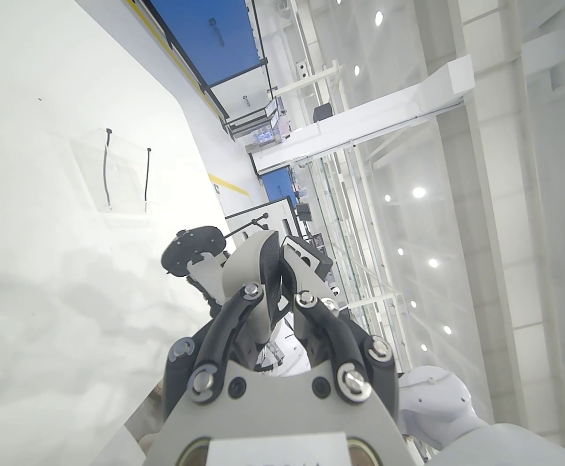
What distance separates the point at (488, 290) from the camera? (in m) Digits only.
3.264

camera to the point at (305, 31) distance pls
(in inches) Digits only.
147.6

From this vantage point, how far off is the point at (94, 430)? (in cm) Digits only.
17.7

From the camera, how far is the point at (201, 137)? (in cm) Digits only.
162.2

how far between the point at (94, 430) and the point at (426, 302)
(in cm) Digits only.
520.9

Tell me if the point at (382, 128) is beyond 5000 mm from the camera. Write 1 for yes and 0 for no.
0

